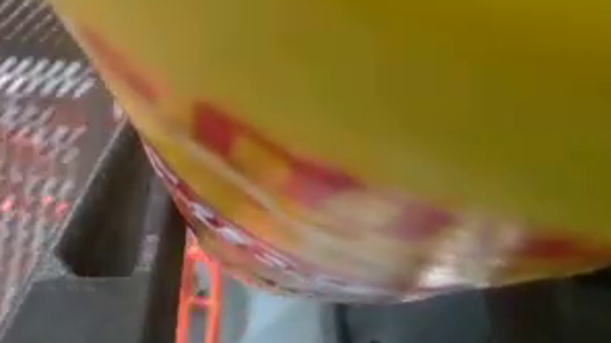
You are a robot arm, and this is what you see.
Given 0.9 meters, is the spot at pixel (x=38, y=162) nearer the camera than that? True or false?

True.

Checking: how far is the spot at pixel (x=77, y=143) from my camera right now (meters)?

0.421 meters.

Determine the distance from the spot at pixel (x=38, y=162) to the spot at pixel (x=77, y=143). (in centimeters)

2.7 centimeters.

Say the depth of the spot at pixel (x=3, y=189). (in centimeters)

41.2 centimeters.

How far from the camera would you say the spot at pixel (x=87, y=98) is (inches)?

16.8 inches.

